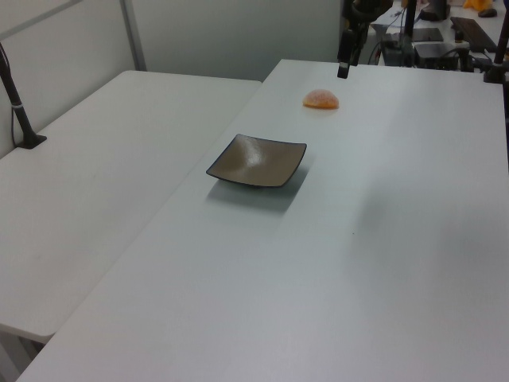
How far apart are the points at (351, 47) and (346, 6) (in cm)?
8.5
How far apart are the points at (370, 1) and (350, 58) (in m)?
0.114
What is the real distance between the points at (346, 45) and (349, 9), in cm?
7.4
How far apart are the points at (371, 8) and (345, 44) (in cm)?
8.7
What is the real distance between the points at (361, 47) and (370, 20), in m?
0.103
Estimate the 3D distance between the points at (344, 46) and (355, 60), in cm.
13.1
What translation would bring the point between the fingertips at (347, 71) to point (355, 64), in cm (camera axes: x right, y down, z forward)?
2.4, -2.2, 3.0
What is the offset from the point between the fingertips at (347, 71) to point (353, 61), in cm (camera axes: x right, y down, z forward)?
1.8, -2.9, 2.9
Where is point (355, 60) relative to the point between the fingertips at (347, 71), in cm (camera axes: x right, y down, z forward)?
2.1, -3.0, 2.7
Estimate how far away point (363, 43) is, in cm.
106.5
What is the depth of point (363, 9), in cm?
96.6
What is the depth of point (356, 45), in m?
1.006
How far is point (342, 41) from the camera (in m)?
0.980
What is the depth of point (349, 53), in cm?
98.4
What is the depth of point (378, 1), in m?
0.967
